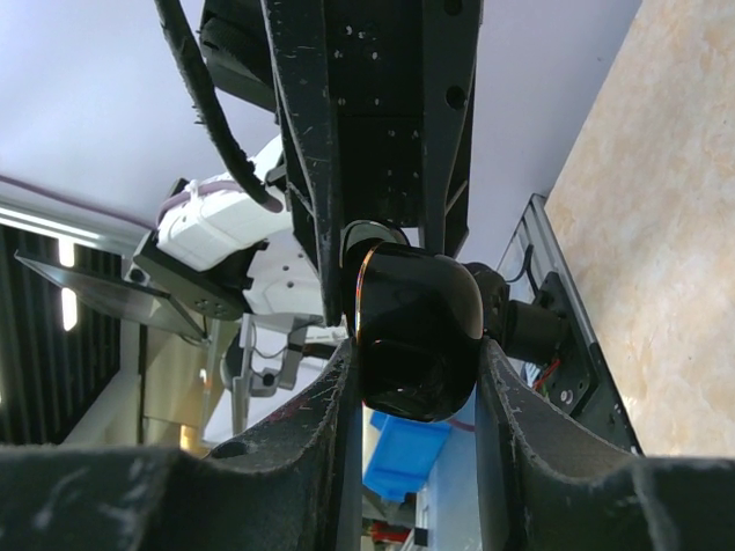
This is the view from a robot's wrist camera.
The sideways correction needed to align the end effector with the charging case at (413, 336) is 0.1 inches left.
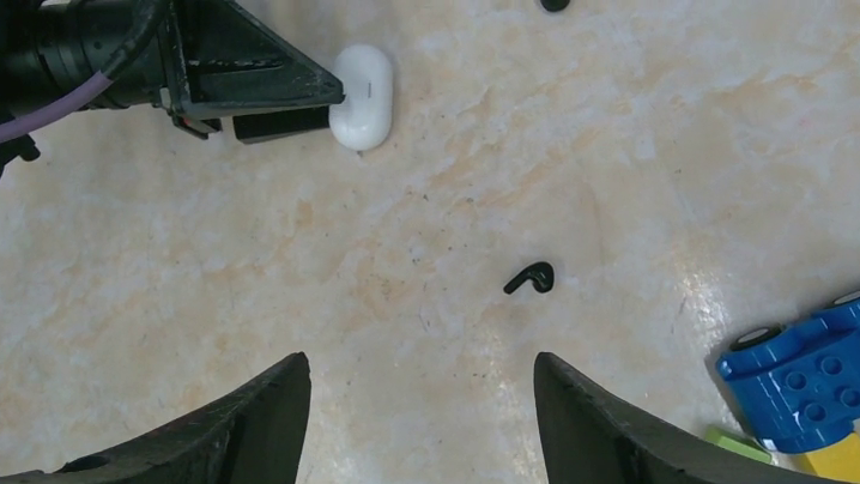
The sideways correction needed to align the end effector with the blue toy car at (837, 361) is 7.5 inches right.
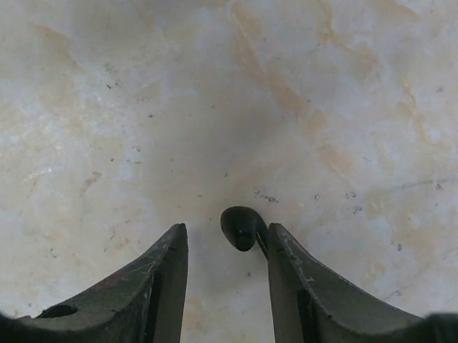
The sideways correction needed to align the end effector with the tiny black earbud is 0.2 inches right.
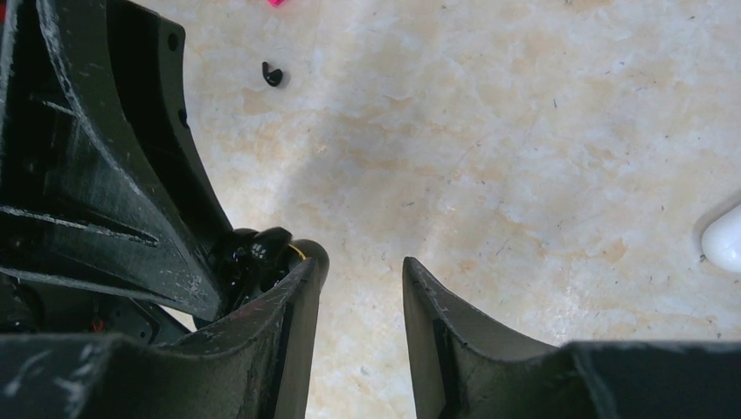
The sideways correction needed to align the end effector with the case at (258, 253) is 1.6 inches left.
